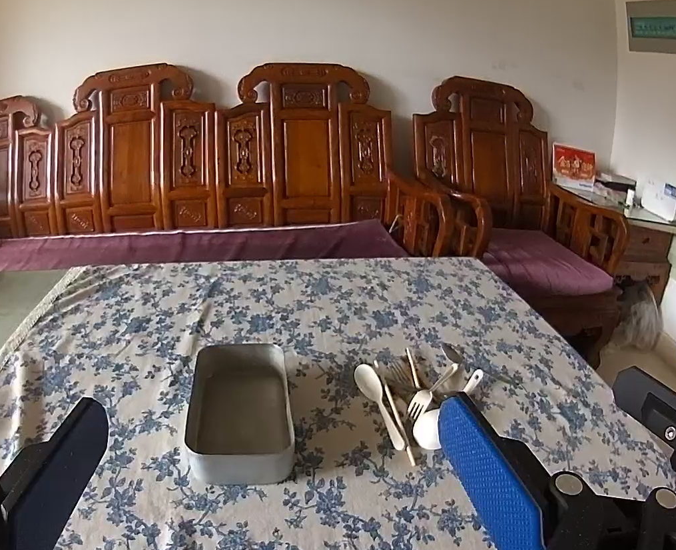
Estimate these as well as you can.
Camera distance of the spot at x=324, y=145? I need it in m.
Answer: The spot at x=324, y=145 sits about 1.555m away.
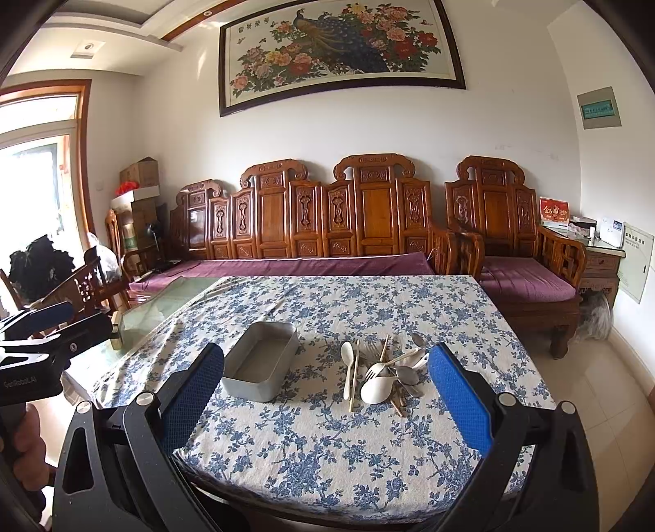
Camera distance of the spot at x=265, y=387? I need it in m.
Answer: The spot at x=265, y=387 sits about 0.413m away.
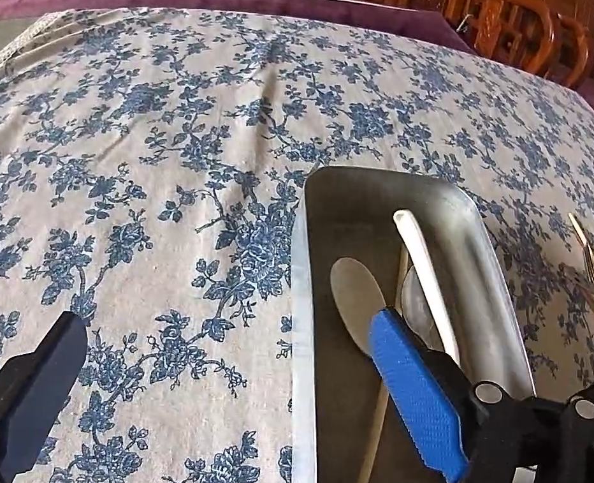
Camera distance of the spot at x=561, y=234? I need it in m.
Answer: The spot at x=561, y=234 sits about 0.334m away.
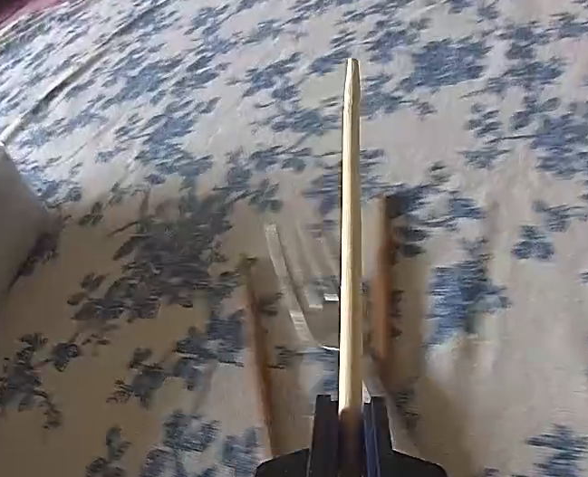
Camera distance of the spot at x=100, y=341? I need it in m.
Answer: The spot at x=100, y=341 sits about 0.232m away.
